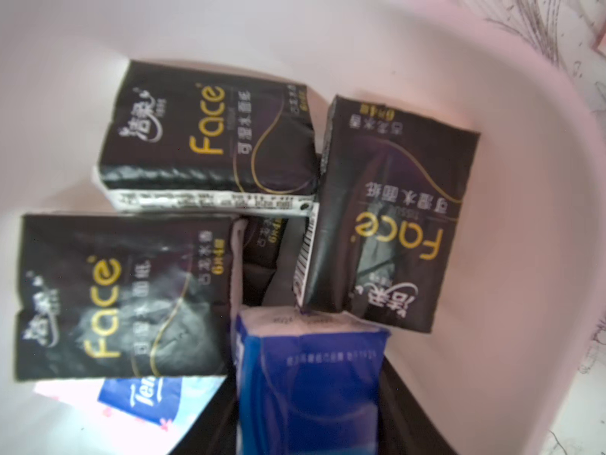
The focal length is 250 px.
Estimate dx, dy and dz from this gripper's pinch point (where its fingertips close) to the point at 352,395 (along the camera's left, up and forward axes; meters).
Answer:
(-0.010, 0.006, -0.025)

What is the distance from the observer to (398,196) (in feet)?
0.244

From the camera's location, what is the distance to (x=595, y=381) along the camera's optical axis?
132mm

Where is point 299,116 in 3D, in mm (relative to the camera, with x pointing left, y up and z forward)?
(1, 36, 88)

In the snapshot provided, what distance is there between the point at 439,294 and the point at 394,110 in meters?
0.053

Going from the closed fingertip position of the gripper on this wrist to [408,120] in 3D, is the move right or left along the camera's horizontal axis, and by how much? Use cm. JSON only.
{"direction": "right", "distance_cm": 2.7}

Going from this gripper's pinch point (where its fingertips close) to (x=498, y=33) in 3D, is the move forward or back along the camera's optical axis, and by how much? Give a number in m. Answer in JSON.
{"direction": "forward", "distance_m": 0.019}

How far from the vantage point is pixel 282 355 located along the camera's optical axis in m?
0.067

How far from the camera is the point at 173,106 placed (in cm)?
8.1

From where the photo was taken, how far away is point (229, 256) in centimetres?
8.0

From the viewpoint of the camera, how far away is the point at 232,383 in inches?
3.07

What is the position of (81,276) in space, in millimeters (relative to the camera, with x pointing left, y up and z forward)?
(64, -13, 77)

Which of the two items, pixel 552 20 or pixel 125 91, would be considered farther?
pixel 552 20

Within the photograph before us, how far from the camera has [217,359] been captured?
7.9 centimetres

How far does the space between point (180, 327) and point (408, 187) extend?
3.07 inches

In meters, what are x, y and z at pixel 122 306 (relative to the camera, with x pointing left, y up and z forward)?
(0.053, -0.022, 0.077)

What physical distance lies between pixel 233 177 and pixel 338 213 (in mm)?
34

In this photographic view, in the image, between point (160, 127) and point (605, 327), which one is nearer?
point (160, 127)

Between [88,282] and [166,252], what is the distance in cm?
2.3

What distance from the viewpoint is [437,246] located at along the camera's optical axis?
76mm

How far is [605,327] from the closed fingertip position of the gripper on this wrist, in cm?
15.8

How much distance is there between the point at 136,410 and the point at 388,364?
96 mm

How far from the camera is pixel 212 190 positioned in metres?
0.080

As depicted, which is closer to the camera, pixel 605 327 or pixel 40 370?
pixel 40 370

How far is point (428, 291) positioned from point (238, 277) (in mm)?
60
